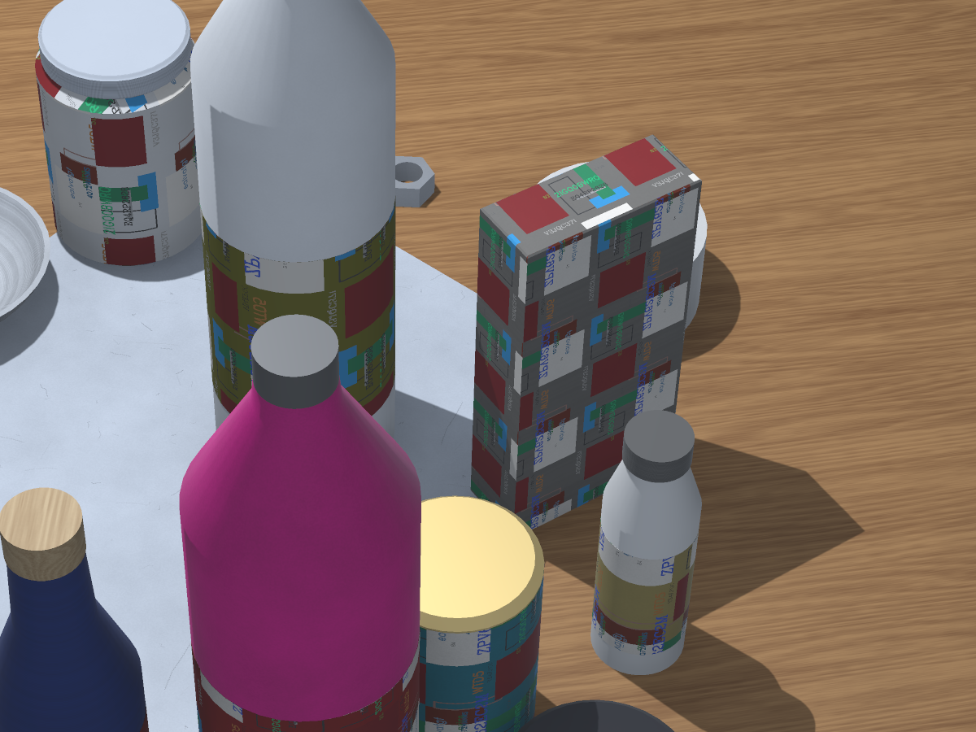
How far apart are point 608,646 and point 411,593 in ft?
0.777

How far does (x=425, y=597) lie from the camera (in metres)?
1.080

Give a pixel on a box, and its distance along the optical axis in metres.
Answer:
(578, 324), 1.164 metres

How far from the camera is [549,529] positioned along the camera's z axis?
1.251 m

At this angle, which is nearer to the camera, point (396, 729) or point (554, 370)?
point (396, 729)

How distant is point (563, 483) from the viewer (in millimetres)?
1239

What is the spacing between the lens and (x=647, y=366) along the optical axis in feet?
3.993

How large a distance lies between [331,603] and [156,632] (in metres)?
0.288

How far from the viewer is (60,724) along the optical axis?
987mm

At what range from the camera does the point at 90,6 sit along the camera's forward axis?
131.1 centimetres

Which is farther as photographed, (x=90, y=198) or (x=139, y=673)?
(x=90, y=198)

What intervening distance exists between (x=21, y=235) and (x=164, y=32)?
0.140 m

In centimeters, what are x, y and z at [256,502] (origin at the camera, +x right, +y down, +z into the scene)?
(-8.1, 4.8, 91.6)

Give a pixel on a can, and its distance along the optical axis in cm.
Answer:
(477, 616), 107.4 cm

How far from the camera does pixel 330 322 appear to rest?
1.181m

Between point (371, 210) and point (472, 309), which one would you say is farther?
point (472, 309)

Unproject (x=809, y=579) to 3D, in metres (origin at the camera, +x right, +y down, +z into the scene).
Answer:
(0.152, 0.101, 1.234)

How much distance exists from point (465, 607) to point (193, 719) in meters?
0.163

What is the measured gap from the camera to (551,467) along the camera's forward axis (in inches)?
48.19
